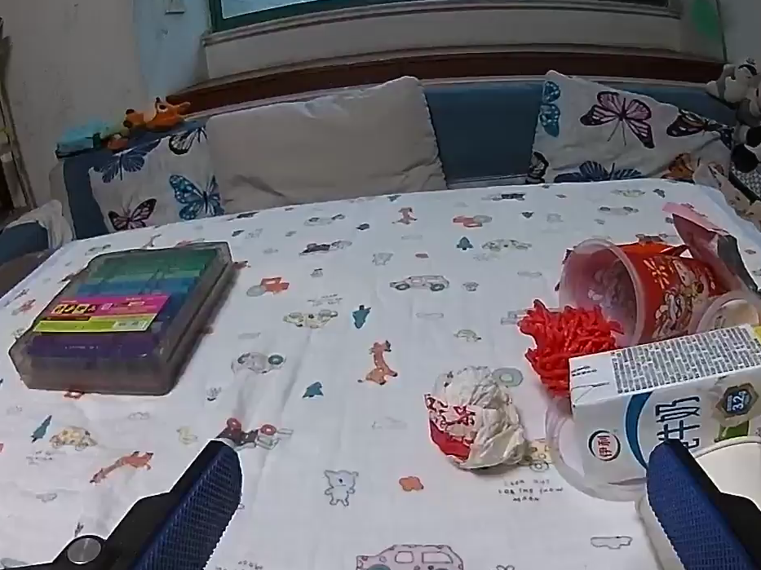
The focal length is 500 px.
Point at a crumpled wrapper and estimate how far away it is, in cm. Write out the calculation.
Pixel: (478, 418)
Endpoints: (457, 371), (488, 467)
Size in the image = √((488 - 457)² + (467 - 371)²) = 101 px
Real size ≈ 5.7 cm
Distance = focal length · real size / size in the image = 500 · 5.7 / 101 = 28.2 cm
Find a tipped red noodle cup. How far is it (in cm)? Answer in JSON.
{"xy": [653, 288], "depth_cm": 31.4}
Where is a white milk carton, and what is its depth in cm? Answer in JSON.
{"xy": [670, 402], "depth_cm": 22.2}
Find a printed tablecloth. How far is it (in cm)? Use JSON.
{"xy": [409, 565], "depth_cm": 23.1}
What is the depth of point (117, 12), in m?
1.16
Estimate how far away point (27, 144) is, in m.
1.32
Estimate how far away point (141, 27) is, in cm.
123.9
